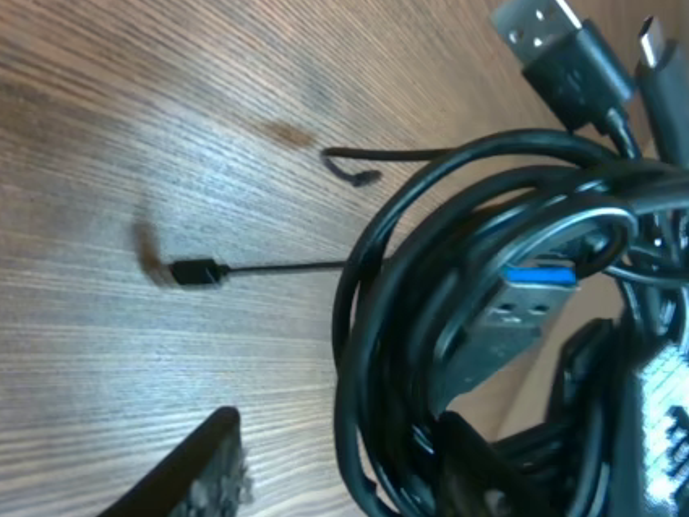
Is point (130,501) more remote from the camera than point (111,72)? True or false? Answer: false
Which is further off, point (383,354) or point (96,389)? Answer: point (96,389)
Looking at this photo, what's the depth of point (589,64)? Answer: approx. 10.5 centimetres
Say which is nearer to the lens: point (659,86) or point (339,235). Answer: point (659,86)
